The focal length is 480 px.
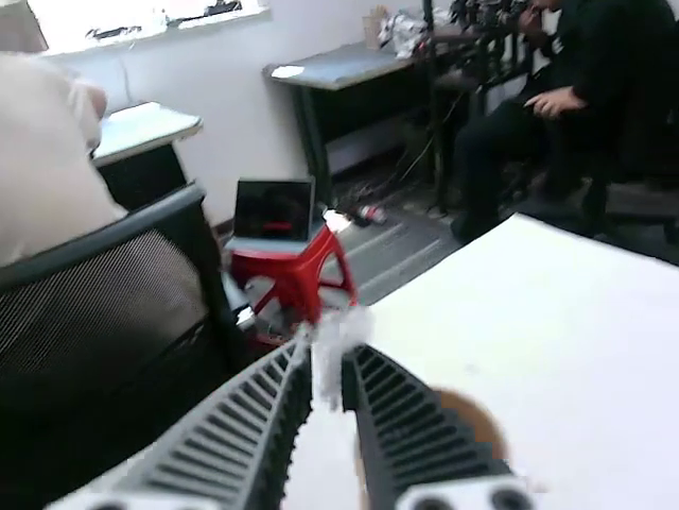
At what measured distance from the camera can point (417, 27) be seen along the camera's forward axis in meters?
2.015

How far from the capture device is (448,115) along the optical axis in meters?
2.057

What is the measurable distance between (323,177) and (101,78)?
0.976m

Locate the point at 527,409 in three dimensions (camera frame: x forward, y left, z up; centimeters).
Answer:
(47.4, -19.3, -15.6)

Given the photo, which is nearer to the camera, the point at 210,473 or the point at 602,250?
the point at 210,473

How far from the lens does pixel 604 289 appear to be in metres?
0.585

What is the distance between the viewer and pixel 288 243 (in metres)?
1.261

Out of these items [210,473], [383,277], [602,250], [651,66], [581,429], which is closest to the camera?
[210,473]

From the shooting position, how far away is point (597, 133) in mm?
1465

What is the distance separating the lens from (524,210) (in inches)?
74.47

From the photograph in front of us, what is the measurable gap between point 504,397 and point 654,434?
0.132 meters

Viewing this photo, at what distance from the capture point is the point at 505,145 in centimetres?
163.7

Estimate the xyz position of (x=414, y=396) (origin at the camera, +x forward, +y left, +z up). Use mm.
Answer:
(102, -18, -31)

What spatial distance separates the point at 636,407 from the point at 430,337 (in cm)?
20.8

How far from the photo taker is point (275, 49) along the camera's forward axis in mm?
2088

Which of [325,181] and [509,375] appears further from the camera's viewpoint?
[325,181]

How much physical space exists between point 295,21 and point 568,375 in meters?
1.989

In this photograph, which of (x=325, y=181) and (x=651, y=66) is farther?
(x=325, y=181)

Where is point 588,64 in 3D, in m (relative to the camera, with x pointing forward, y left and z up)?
(1.343, -0.717, 0.517)

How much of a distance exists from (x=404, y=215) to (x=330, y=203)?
362 mm

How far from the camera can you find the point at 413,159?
2.365 metres

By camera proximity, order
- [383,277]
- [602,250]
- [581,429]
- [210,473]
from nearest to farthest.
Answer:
[210,473], [581,429], [602,250], [383,277]

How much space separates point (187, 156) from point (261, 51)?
549mm
